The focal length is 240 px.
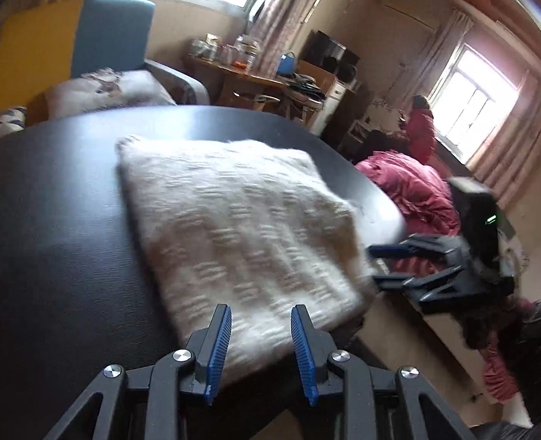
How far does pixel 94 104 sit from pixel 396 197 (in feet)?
3.936

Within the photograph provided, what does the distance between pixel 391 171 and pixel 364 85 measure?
6.883 feet

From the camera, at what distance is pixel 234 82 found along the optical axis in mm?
1165

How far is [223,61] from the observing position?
1187mm

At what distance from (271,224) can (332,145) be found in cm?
271.4

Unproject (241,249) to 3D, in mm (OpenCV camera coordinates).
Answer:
(-20, 21, 164)

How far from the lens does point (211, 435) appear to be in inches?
4.18

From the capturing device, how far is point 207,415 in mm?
117

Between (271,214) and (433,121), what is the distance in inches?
85.23

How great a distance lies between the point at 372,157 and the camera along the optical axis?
1.146 metres

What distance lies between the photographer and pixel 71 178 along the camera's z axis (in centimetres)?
21.3

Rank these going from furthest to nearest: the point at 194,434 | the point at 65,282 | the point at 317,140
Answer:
the point at 317,140, the point at 65,282, the point at 194,434

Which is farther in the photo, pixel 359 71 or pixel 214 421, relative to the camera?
pixel 359 71

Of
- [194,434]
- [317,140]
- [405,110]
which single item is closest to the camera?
[194,434]

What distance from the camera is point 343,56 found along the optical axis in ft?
6.838

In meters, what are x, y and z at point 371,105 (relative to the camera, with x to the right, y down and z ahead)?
(1.189, -1.375, 2.364)

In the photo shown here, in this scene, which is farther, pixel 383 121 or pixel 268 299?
pixel 383 121

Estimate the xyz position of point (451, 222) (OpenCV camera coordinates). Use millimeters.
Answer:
(716, -15, 730)

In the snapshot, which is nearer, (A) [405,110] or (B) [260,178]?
(B) [260,178]

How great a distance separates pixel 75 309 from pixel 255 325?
0.469ft

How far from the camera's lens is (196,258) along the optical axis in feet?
0.492

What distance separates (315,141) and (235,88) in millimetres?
839

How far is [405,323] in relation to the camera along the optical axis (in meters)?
0.973
